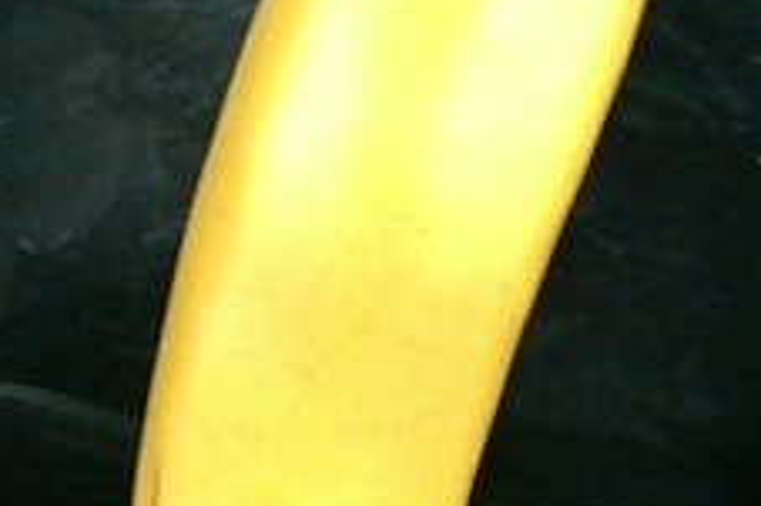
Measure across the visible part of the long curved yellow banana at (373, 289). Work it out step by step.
Real size ≈ 3.1 cm
Edge pixels: (182, 239), (519, 328)
Apparent size = √((519 − 182)² + (328 − 239)²) = 349 px
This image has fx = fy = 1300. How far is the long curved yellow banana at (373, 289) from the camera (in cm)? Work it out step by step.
Distance from the camera = focal length × real size / apparent size = 1300 × 3.1 / 349 = 11.5 cm
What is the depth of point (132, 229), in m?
0.181
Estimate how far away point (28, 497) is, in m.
0.193
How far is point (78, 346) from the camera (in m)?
0.186
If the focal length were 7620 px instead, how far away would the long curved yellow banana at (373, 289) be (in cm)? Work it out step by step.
Distance from the camera = focal length × real size / apparent size = 7620 × 3.1 / 349 = 67.7 cm
